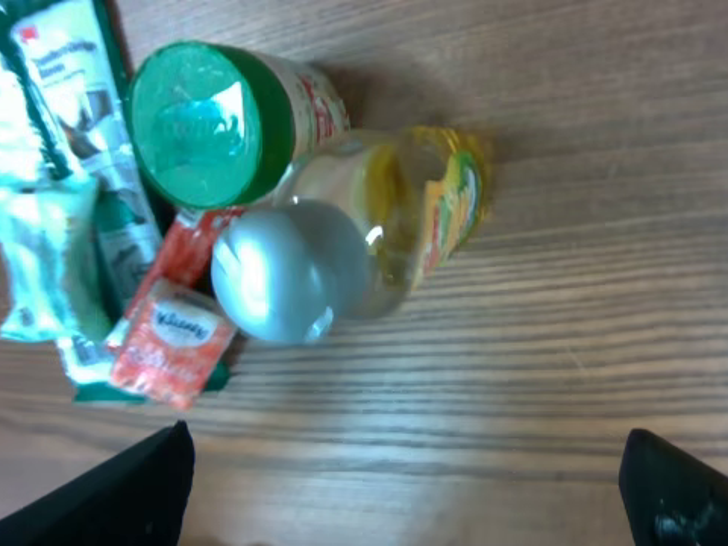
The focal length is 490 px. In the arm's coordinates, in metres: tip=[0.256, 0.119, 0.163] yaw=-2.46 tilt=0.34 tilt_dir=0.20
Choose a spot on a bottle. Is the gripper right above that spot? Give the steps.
Bottle: at (322, 258)
Where the gripper would land: (510, 253)
Offset right in the image ≈ -0.025 m
Offset up in the image ≈ 0.033 m
Image right, in the arm's axes = (cos(yaw), sin(yaw)) = (cos(-2.46), sin(-2.46)) = (-0.777, -0.630)
Image up, in the arm's axes = (-sin(yaw), cos(yaw)) = (0.630, -0.777)
Move = offset right × image right + offset up × image up = -0.025 × (-0.777, -0.630) + 0.033 × (0.630, -0.777) = (0.040, -0.010) m
New position = tip + move = (0.256, 0.119) + (0.040, -0.010) = (0.296, 0.109) m
Length of the move = √(0.040² + (-0.010)²) = 0.041 m
Lined up (within 0.02 m)? 0.041 ≥ 0.02, so no
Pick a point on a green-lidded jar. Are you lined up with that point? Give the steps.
Green-lidded jar: at (234, 108)
Where the gripper would land: (510, 253)
Offset right in the image ≈ -0.098 m
Offset up in the image ≈ 0.069 m
Image right, in the arm's axes = (cos(yaw), sin(yaw)) = (cos(-2.46), sin(-2.46)) = (-0.777, -0.630)
Image up, in the arm's axes = (-sin(yaw), cos(yaw)) = (0.630, -0.777)
Move = offset right × image right + offset up × image up = -0.098 × (-0.777, -0.630) + 0.069 × (0.630, -0.777) = (0.120, 0.008) m
New position = tip + move = (0.256, 0.119) + (0.120, 0.008) = (0.376, 0.127) m
Length of the move = √(0.120² + 0.008²) = 0.120 m
Lined up (within 0.02 m)? 0.120 ≥ 0.02, so no
